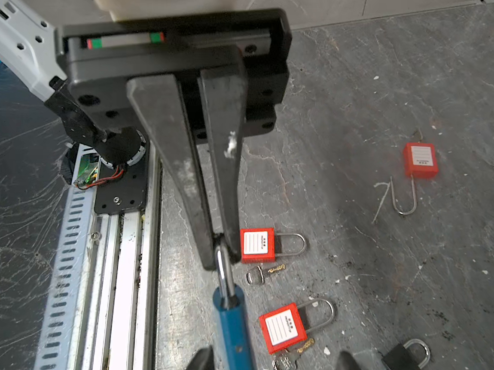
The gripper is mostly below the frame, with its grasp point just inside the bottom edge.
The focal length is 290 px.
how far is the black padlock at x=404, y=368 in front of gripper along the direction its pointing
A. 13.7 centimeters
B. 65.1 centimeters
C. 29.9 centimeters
A. 13.7 centimeters
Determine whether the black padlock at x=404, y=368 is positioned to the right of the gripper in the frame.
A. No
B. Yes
B. Yes
